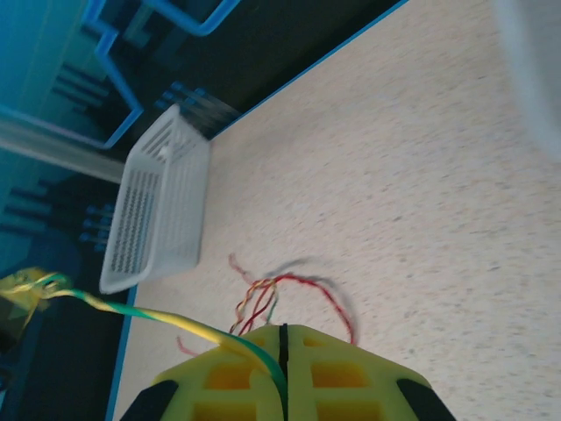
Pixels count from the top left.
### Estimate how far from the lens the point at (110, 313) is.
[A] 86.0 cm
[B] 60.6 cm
[A] 86.0 cm

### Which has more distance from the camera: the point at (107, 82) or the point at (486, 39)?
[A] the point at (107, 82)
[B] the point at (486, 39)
[A] the point at (107, 82)

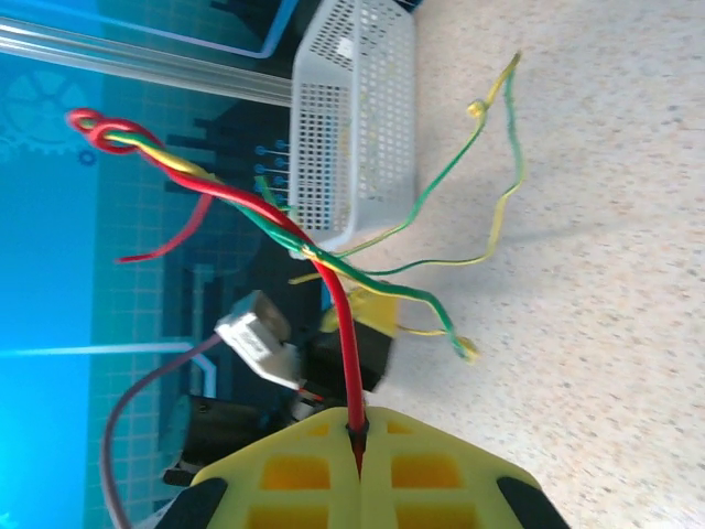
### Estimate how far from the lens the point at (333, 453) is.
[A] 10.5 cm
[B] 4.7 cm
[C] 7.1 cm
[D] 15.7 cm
[C] 7.1 cm

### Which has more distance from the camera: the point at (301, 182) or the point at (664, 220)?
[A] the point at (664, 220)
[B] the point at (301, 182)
[B] the point at (301, 182)

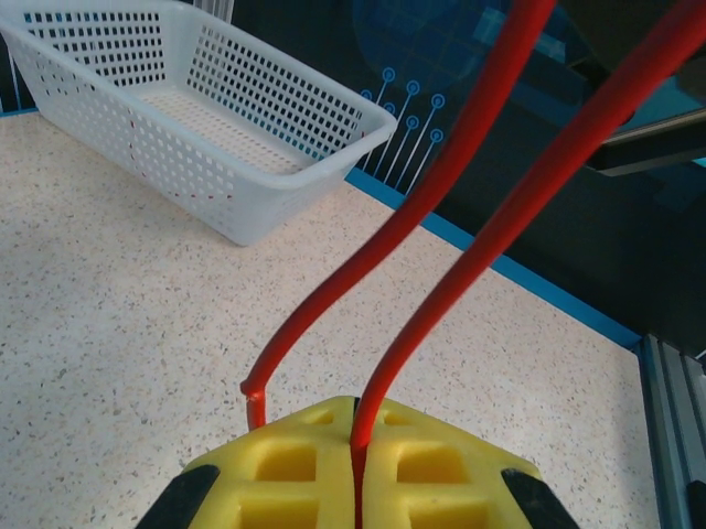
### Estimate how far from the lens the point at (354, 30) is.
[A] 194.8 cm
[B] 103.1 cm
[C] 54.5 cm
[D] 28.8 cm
[C] 54.5 cm

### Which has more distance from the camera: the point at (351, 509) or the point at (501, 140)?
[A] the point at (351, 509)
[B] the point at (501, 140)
[B] the point at (501, 140)

